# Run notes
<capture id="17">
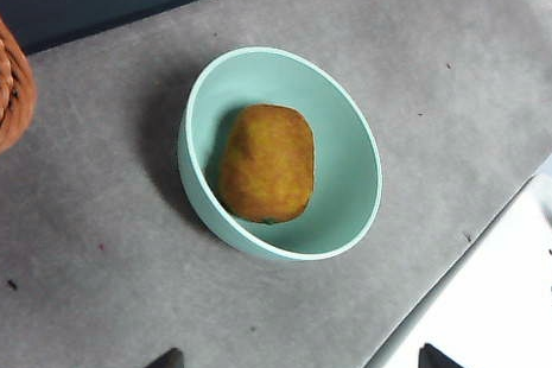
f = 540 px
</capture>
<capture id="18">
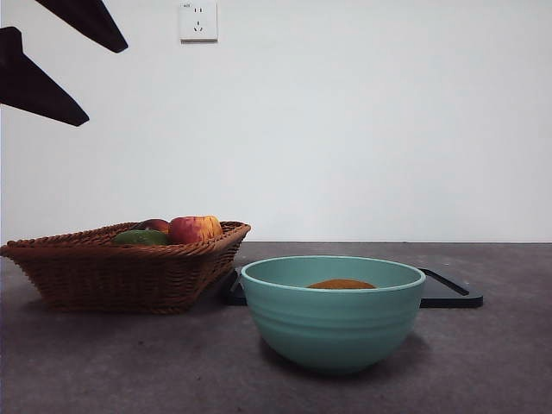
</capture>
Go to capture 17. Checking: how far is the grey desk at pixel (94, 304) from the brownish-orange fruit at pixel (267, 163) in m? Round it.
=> Approximately 0.11 m.
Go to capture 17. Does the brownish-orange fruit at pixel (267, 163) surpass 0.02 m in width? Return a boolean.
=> True
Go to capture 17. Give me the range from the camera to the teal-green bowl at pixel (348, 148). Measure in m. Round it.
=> Approximately 0.33 m.
